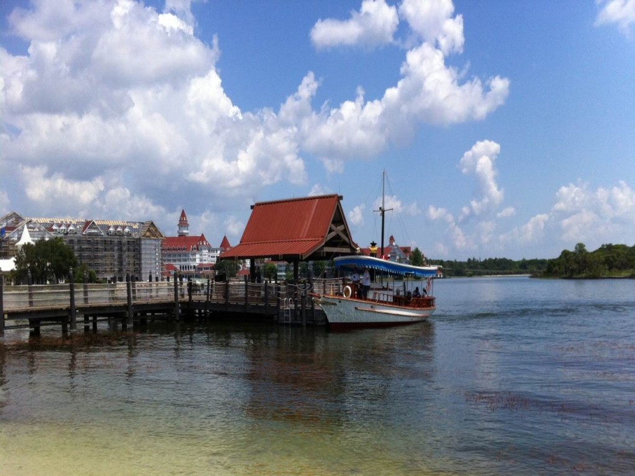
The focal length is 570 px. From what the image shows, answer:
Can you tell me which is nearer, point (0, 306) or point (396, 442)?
point (396, 442)

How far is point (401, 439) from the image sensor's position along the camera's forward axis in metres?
11.4

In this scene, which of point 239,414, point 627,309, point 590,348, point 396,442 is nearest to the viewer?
point 396,442

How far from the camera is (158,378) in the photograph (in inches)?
697

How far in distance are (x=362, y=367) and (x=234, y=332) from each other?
12.3 meters

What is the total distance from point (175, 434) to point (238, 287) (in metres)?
23.5

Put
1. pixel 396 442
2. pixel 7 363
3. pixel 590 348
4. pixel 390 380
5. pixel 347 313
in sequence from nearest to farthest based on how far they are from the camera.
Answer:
pixel 396 442 → pixel 390 380 → pixel 7 363 → pixel 590 348 → pixel 347 313

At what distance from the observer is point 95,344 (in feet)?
83.8

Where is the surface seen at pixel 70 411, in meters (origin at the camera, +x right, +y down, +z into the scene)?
(-5.88, 4.12, 13.63)

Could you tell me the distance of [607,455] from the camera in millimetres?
10504

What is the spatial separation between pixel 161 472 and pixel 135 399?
18.3 feet

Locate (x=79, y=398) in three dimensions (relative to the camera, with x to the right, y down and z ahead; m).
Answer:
(-6.17, 4.18, 14.87)

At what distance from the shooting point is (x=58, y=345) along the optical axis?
2507 centimetres

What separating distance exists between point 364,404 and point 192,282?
2573cm

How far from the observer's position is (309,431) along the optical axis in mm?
11890

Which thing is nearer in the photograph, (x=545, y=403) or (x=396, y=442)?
(x=396, y=442)

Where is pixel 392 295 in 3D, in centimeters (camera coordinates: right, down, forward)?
(441, 336, 3362)

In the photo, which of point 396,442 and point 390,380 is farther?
point 390,380

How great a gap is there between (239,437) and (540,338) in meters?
20.5

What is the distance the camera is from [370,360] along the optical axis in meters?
20.7

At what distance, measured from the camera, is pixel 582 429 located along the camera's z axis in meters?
12.0

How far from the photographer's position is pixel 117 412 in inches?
530

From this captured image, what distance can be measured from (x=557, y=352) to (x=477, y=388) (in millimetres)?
8703
